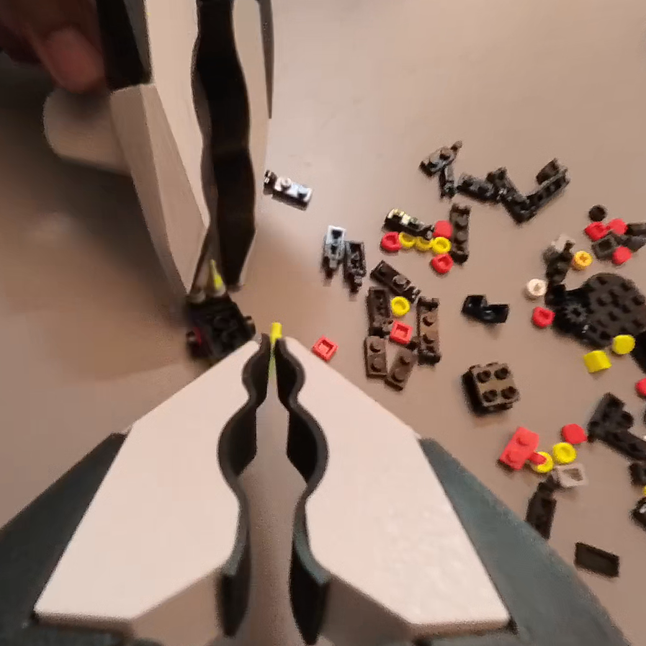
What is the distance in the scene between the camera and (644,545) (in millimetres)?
196

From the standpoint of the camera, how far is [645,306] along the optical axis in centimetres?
24.3

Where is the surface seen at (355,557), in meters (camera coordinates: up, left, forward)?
(-0.034, -0.004, 0.069)

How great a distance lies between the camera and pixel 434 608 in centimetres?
6.3

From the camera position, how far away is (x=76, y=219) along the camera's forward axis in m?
0.20

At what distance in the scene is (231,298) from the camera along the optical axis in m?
0.20

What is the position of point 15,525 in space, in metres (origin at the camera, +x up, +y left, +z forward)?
(-0.031, 0.047, 0.068)

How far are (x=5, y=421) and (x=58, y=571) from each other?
4.87 inches

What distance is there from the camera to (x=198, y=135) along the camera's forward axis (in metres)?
0.16

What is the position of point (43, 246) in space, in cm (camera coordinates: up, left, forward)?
(2.8, 11.2, 19.3)

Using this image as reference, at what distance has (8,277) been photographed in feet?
0.60

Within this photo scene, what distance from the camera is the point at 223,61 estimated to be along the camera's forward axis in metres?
0.19

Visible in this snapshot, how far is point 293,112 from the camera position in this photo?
0.25m
